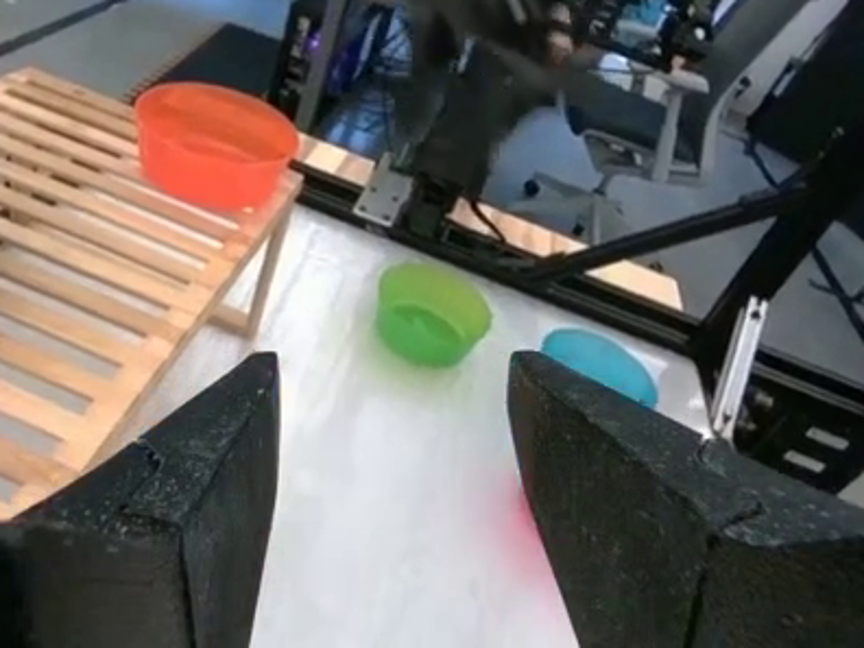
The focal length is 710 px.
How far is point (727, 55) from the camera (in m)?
2.325
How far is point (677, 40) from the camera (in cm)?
197.2
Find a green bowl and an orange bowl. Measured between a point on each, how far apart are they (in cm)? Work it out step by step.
Green bowl: pixel (435, 310), depth ≈ 72.4 cm
Orange bowl: pixel (225, 171), depth ≈ 49.1 cm
Offset in the image plane ≈ 21.2 cm
Depth offset = 72.4 - 49.1 = 23.3 cm
Straight-line distance = √(offset in the image plane² + depth offset²) = √(21.2² + 23.3²) = 31.5 cm
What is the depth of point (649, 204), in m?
3.105
